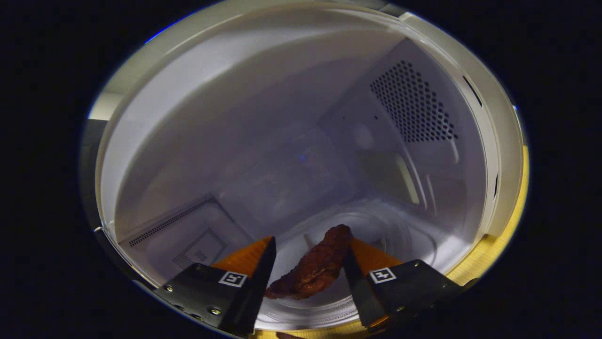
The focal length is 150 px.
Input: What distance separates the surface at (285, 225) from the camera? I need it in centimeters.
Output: That's 25.2 cm.
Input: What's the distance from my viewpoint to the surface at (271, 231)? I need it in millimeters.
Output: 252 mm or so.
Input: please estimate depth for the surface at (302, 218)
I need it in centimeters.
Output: The camera is 25.3 cm from the surface at (302, 218).
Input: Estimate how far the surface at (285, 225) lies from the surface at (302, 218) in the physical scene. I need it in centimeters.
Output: Somewhere around 3.4 cm.
